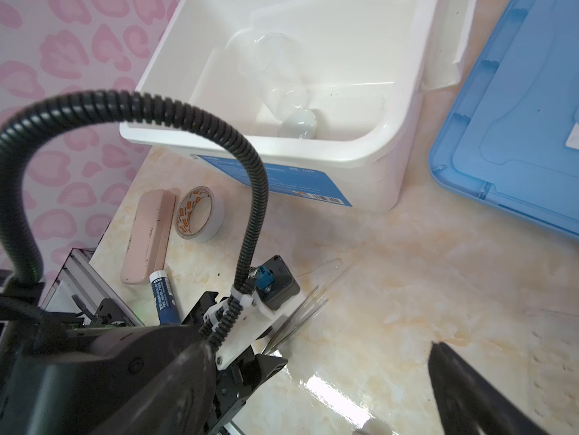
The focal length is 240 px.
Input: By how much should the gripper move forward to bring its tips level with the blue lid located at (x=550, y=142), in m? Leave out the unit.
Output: 0.192
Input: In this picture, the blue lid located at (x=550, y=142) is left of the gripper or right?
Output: right
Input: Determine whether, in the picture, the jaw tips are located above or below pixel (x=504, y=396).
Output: above
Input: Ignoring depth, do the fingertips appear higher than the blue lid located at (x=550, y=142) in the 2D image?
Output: no
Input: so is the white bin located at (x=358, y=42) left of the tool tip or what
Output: no
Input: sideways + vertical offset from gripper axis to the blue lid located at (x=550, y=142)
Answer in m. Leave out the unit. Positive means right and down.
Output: (0.245, -0.040)
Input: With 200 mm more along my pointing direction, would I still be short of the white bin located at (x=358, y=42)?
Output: yes
